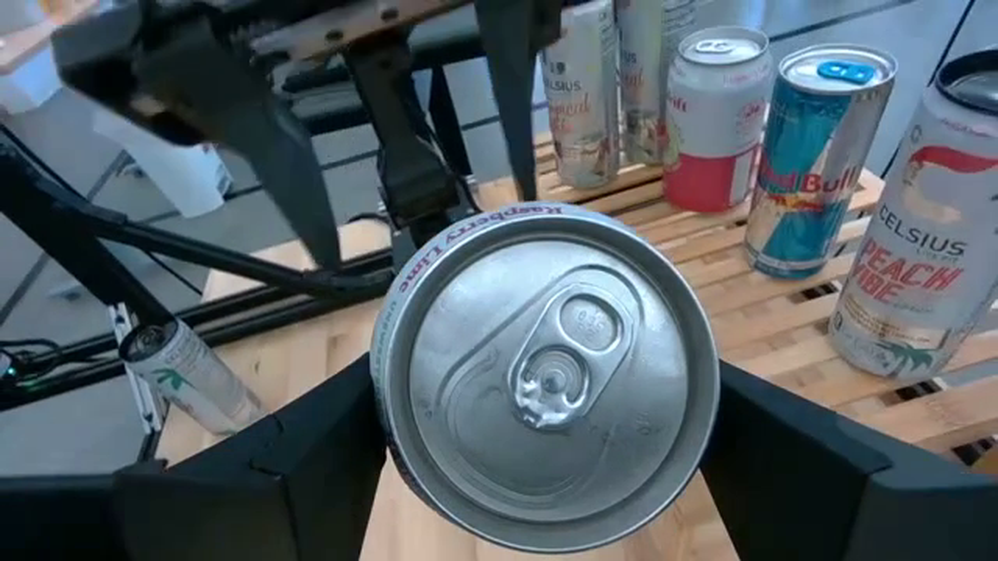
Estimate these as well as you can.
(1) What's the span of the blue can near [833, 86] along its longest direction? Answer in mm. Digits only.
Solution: 139
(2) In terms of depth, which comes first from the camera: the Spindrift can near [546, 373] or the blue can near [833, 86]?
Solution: Spindrift can
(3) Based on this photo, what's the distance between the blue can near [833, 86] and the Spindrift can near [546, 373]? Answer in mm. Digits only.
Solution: 249
